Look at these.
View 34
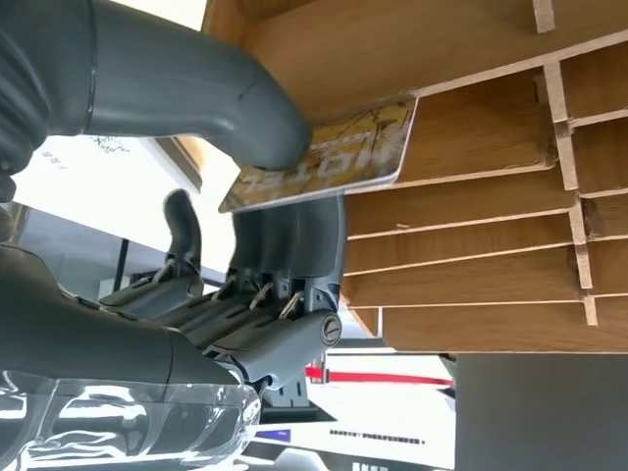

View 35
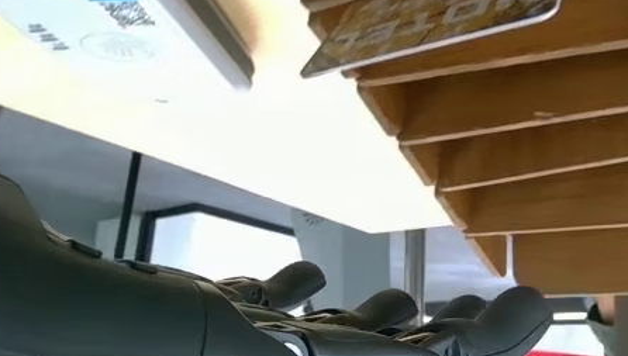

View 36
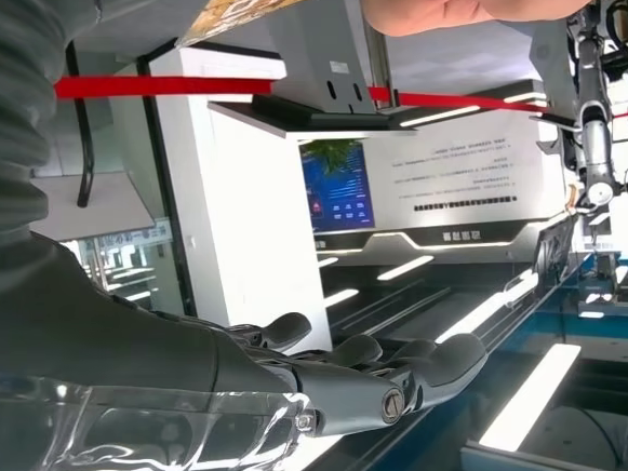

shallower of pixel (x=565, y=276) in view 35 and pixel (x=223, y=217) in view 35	Pixel (x=565, y=276) in view 35.
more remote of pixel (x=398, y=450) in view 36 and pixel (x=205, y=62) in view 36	Pixel (x=205, y=62) in view 36.
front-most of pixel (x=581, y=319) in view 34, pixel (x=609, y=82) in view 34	Pixel (x=609, y=82) in view 34.
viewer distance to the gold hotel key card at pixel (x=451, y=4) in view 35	0.116 m.
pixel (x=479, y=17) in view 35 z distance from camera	0.105 m.
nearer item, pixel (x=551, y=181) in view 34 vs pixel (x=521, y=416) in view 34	Pixel (x=551, y=181) in view 34.
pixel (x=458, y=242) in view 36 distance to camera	7.302 m.
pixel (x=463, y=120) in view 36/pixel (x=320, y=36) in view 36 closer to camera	Pixel (x=320, y=36) in view 36.
